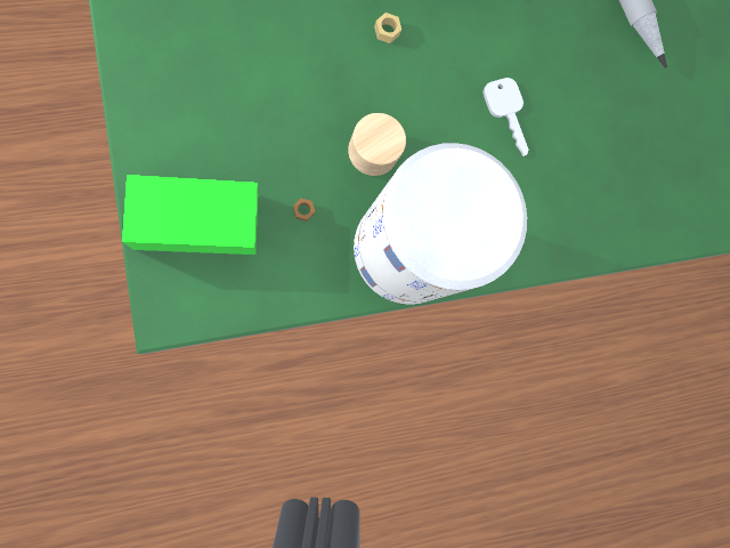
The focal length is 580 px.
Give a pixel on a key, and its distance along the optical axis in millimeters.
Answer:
(507, 106), 409 millimeters

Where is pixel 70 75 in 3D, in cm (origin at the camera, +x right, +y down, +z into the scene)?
(-61.8, -41.5, 120.6)

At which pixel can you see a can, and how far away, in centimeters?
[441,225], 27.8 centimeters

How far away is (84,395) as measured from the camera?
1.136 metres

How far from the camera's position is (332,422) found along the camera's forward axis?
1.206 m

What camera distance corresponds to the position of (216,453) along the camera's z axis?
3.811 feet

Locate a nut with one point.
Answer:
(303, 203)

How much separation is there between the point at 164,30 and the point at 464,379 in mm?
1028

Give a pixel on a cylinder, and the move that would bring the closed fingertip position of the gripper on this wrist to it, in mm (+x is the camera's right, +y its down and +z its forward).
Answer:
(376,144), offset (15, -125, 271)

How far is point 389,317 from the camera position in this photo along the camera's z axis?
4.108ft

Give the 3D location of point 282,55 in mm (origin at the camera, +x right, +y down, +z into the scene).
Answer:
(-56, -148, 391)

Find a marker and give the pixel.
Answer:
[646,24]

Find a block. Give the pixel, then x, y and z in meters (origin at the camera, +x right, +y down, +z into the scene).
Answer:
[191, 215], at (-0.103, -0.035, 0.340)

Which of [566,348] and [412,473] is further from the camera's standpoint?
[566,348]

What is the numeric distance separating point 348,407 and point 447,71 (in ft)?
3.004

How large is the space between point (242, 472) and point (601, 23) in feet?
3.385

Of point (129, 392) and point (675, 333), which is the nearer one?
point (129, 392)

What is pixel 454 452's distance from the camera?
1.239 metres

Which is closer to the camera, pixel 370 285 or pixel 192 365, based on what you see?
pixel 370 285

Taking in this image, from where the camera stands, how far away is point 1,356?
3.675 ft

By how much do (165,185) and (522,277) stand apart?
0.241 m

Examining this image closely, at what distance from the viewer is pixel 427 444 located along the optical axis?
1.232 m

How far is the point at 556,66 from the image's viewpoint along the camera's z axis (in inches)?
16.67
